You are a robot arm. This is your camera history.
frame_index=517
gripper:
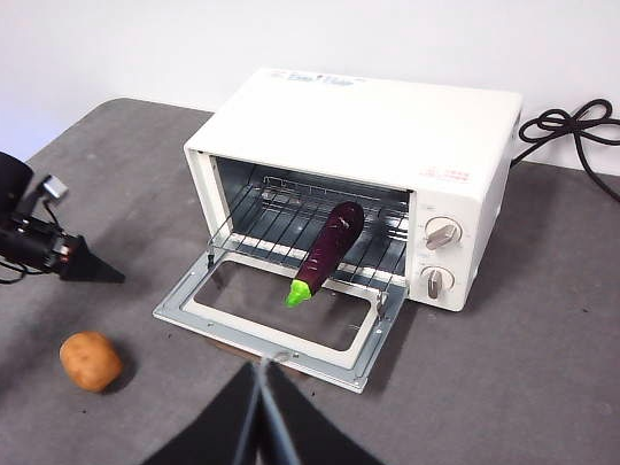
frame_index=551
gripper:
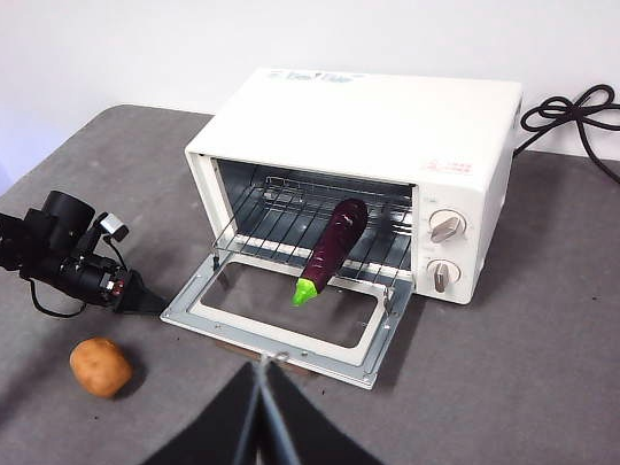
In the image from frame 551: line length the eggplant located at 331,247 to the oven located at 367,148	12.0 cm
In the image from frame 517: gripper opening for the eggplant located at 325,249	3.7 cm
